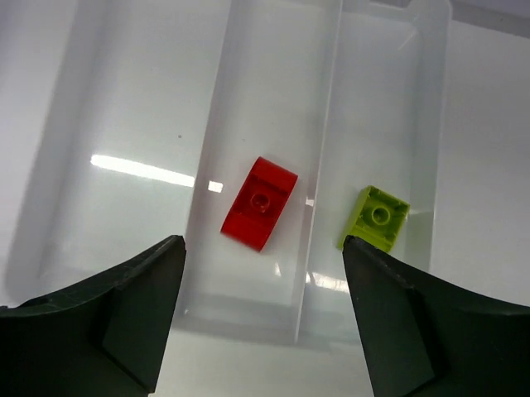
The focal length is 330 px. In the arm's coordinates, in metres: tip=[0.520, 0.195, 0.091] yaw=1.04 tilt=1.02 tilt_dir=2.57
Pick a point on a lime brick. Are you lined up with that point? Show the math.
Lime brick: at (377, 217)
Going straight down, the gripper lands at: (256, 245)
Offset right in the picture ≈ 0.083 m
Offset up in the picture ≈ 0.019 m
Picture right, in the arm's axes = (cos(yaw), sin(yaw)) = (cos(1.04), sin(1.04)) = (0.506, 0.862)
Picture up, in the arm's axes = (-sin(yaw), cos(yaw)) = (-0.862, 0.506)
Move = offset right × picture right + offset up × picture up = 0.083 × (0.506, 0.862) + 0.019 × (-0.862, 0.506) = (0.026, 0.081) m
New position = tip + move = (0.520, 0.195) + (0.026, 0.081) = (0.546, 0.276) m
Length of the move = √(0.026² + 0.081²) = 0.085 m
Lined up (within 0.02 m)? 0.085 ≥ 0.02, so no
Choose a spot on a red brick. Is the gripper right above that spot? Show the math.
Red brick: at (259, 203)
Going straight down, the gripper lands at: (256, 245)
Offset right in the picture ≈ 0.001 m
Offset up in the picture ≈ 0.027 m
Picture right, in the arm's axes = (cos(yaw), sin(yaw)) = (cos(1.04), sin(1.04)) = (0.506, 0.862)
Picture up, in the arm's axes = (-sin(yaw), cos(yaw)) = (-0.862, 0.506)
Move = offset right × picture right + offset up × picture up = 0.001 × (0.506, 0.862) + 0.027 × (-0.862, 0.506) = (-0.023, 0.015) m
New position = tip + move = (0.520, 0.195) + (-0.023, 0.015) = (0.497, 0.210) m
Length of the move = √((-0.023)² + 0.015²) = 0.027 m
Lined up (within 0.02 m)? 0.027 ≥ 0.02, so no
